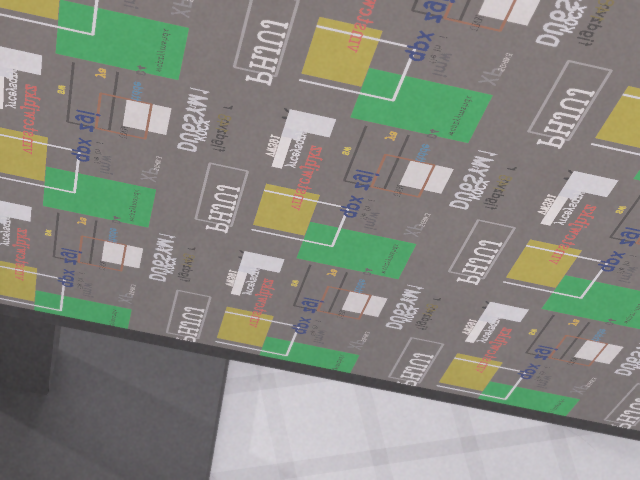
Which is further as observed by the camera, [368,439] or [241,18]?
[368,439]

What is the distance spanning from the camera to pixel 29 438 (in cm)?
72.5

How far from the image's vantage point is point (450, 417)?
0.784 metres

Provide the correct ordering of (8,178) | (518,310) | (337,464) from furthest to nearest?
(337,464) → (518,310) → (8,178)

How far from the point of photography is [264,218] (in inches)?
21.86

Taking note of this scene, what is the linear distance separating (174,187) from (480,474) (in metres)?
0.294

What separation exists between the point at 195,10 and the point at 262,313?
0.611 ft

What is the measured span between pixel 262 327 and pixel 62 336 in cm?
16.1

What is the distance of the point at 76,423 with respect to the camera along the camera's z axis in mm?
733

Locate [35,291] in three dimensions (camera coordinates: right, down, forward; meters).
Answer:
(-0.114, 0.021, 0.625)

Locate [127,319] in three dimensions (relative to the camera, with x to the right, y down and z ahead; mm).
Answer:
(-79, 33, 636)

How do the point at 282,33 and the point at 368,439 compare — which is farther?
the point at 368,439

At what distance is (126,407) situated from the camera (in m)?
0.741

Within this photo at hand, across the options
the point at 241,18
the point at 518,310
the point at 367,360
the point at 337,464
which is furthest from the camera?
the point at 337,464

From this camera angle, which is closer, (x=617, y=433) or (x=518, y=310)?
(x=518, y=310)

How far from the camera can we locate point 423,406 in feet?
2.571

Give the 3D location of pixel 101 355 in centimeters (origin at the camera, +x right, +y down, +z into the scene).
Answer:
(-10.6, 5.6, 75.2)

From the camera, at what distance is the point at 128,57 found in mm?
483

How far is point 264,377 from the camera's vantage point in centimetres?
77.4

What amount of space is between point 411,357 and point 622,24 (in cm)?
22.7

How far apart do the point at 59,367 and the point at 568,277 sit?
28.4cm

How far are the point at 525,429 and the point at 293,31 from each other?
1.246 ft

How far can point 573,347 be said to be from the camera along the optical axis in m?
0.610
